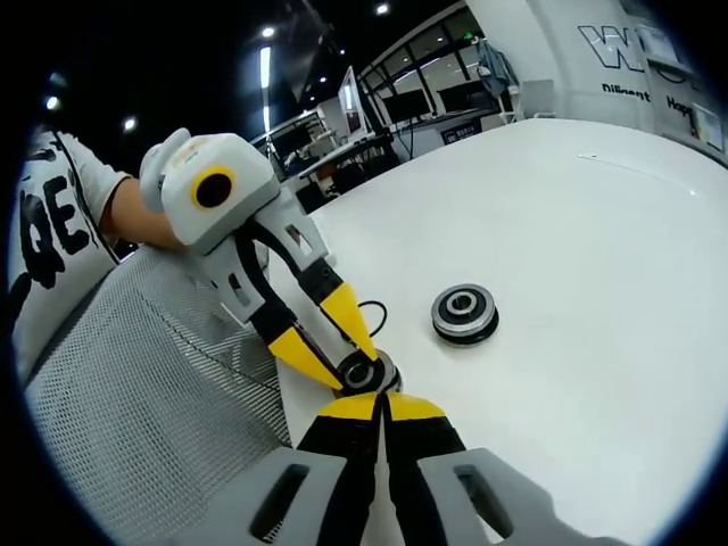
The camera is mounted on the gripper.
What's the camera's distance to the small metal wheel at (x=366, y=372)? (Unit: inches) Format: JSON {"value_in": 5.4}
